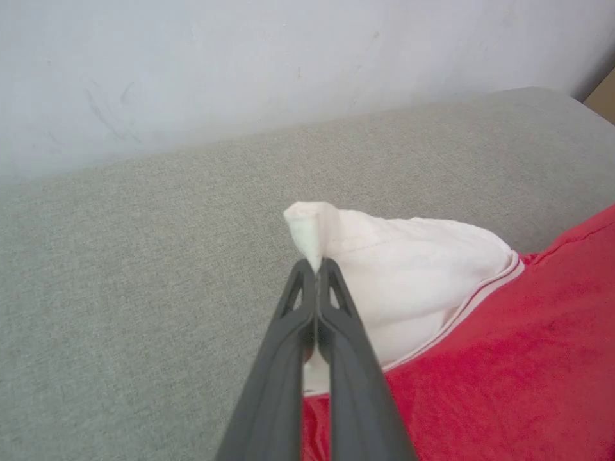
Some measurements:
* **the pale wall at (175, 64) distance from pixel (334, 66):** 22.8 centimeters
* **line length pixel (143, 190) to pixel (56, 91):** 17.8 centimeters
